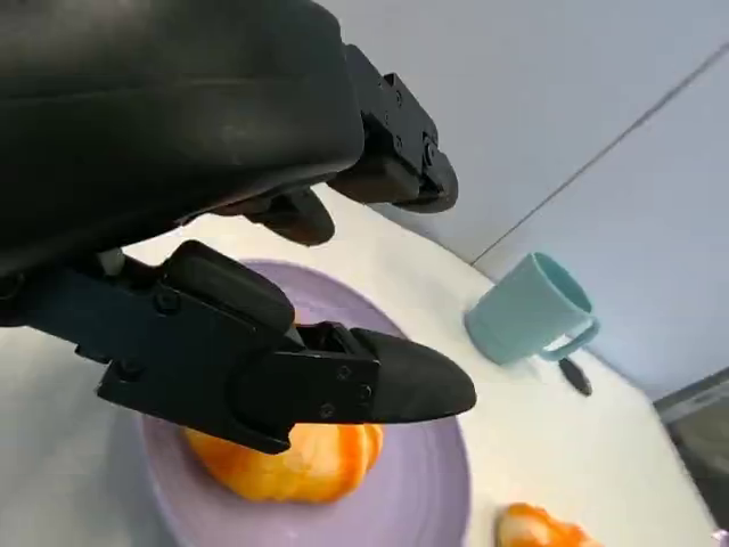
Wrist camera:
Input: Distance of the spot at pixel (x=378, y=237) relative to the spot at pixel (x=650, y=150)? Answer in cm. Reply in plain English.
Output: Going straight from the spot at pixel (x=650, y=150) to the spot at pixel (x=378, y=237) covers 29.2cm.
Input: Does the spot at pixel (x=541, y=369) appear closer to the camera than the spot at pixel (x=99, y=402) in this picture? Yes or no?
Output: No.
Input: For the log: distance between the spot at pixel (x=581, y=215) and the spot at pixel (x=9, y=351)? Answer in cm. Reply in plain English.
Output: The direct distance between the spot at pixel (x=581, y=215) and the spot at pixel (x=9, y=351) works out to 52.1cm.
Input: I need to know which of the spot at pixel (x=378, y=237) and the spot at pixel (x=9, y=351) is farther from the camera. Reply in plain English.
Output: Of the spot at pixel (x=378, y=237) and the spot at pixel (x=9, y=351), the one farther from the camera is the spot at pixel (x=378, y=237).
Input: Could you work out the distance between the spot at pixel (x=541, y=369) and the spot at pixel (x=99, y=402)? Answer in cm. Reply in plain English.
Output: Measured in 3D, the distance from the spot at pixel (x=541, y=369) to the spot at pixel (x=99, y=402) is 44.8cm.
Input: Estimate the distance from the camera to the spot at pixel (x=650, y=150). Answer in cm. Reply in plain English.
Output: The spot at pixel (x=650, y=150) sits 45.4cm from the camera.
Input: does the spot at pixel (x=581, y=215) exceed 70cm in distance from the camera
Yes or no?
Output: No.
